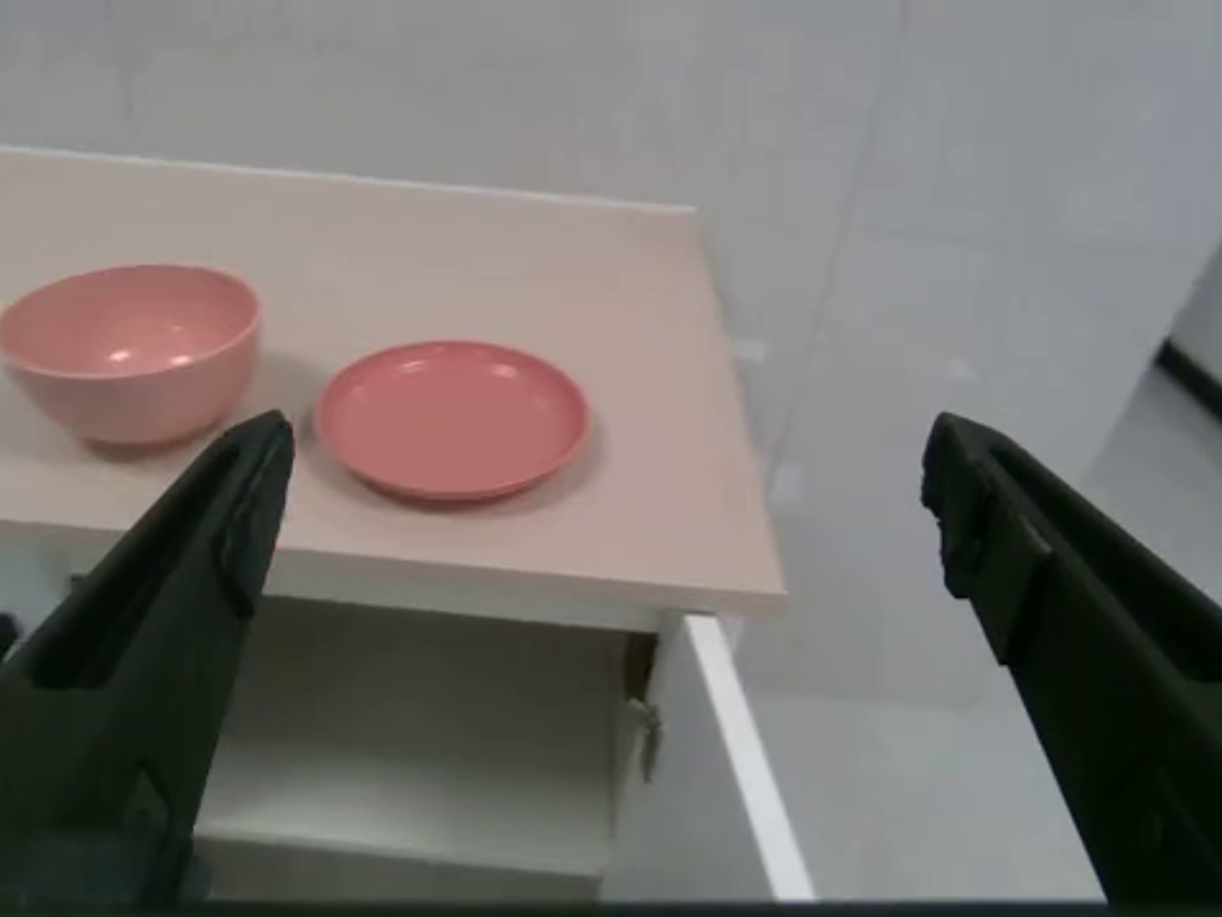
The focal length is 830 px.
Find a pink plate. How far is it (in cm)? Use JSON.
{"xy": [449, 416], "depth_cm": 54.4}
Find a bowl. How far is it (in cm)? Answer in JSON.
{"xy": [128, 345], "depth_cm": 54.3}
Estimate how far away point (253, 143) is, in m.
0.903
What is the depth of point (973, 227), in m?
0.918
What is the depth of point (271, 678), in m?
0.792
